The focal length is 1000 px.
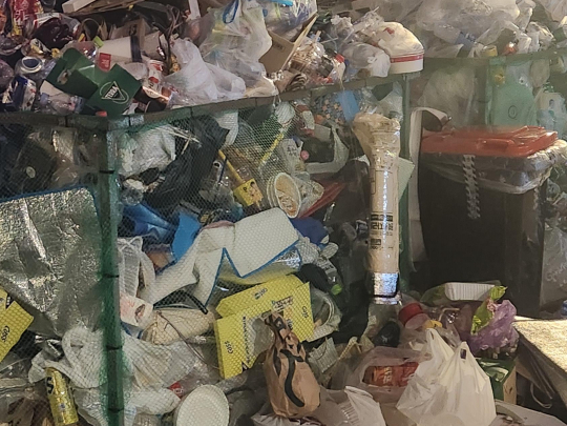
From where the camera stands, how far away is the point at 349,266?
4.51 meters

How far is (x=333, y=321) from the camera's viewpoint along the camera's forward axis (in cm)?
419

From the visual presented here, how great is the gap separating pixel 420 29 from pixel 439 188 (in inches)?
36.1

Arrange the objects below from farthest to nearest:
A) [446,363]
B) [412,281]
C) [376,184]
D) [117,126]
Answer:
[412,281] > [376,184] > [446,363] > [117,126]

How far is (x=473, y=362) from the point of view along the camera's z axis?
146 inches

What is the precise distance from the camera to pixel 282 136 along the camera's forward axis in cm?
407

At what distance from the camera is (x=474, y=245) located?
499 centimetres

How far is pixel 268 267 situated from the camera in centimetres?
379

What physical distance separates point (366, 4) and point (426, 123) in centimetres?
79

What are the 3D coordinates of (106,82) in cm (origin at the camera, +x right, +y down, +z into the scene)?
(-55, -41, 306)

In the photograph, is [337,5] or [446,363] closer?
[446,363]

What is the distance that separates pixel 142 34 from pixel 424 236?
6.79 ft

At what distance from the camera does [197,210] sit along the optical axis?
3.66 metres

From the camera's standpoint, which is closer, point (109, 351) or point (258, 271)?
point (109, 351)

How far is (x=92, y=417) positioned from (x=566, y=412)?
209 cm

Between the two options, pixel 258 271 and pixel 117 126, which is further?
pixel 258 271

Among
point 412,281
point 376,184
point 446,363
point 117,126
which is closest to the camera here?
point 117,126

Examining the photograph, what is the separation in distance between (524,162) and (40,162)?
7.95 feet

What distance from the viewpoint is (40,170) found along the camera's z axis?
10.9ft

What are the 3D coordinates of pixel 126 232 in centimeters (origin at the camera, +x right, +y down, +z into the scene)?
(-54, 7, 340)

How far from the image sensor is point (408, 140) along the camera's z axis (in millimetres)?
4939

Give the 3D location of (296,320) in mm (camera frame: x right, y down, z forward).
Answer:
(46, 411, 3855)

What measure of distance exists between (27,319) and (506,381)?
1.97 meters
